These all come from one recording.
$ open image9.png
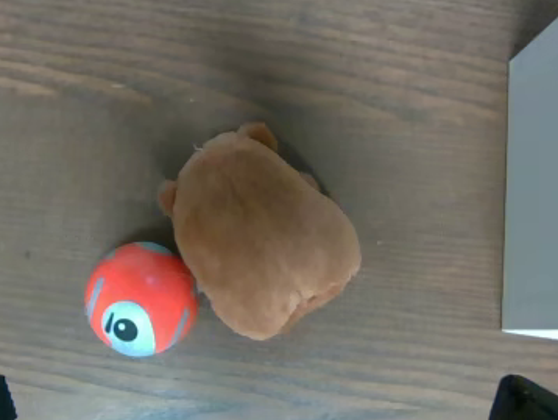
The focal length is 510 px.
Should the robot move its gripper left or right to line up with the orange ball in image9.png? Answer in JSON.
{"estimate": "left"}
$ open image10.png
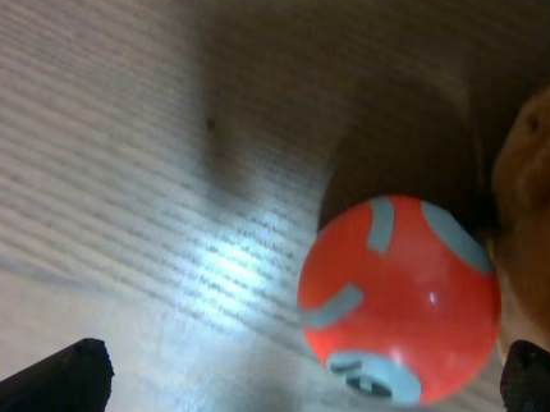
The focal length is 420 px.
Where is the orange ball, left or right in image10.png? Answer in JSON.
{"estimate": "right"}
